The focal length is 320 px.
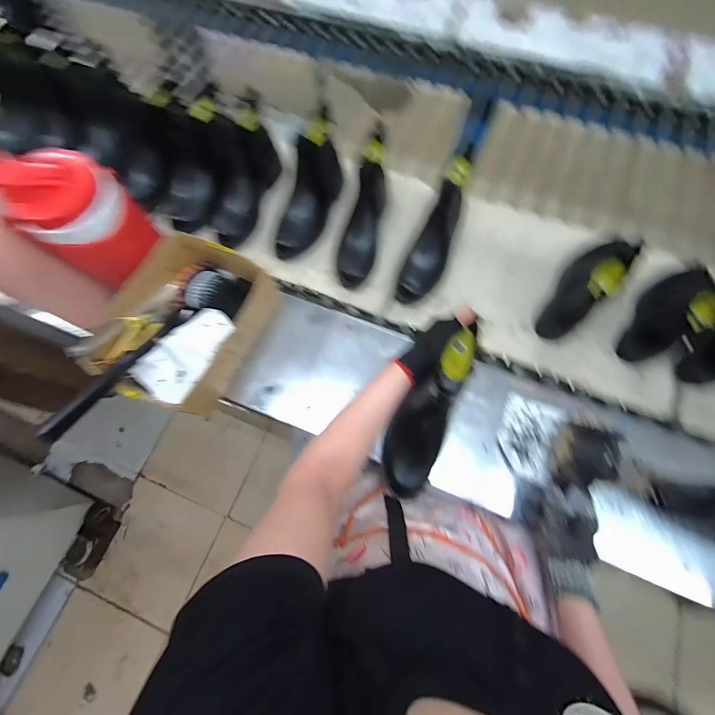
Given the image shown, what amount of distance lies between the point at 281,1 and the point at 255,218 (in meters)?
0.745

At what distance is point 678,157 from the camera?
0.721 m

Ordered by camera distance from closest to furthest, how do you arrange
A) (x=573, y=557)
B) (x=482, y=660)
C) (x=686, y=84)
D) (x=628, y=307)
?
1. (x=482, y=660)
2. (x=573, y=557)
3. (x=628, y=307)
4. (x=686, y=84)

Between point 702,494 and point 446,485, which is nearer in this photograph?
point 702,494

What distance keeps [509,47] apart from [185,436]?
1.593 m

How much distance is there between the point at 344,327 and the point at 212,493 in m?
0.990

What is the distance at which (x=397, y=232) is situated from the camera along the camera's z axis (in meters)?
0.712

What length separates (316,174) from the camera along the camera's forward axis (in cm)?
64.7

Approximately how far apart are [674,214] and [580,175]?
223 millimetres

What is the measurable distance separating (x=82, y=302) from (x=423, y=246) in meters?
0.620

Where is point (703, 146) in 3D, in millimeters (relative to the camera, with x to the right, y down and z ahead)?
(844, -514, 777)

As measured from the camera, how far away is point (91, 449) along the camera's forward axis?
1.241 metres

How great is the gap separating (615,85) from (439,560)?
1112 mm

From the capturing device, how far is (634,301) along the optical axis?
63.1 cm

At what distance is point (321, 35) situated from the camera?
0.901m

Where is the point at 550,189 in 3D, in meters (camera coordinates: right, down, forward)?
(0.462, -0.402, 0.761)

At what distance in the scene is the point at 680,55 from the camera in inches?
31.09

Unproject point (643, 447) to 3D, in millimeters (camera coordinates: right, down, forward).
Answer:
(495, 155, 552)

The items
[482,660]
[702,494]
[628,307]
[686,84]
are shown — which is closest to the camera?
[482,660]

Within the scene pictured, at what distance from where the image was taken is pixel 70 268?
53.0cm

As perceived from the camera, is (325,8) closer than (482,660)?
No

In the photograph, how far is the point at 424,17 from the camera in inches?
33.12

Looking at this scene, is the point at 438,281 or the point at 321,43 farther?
the point at 321,43
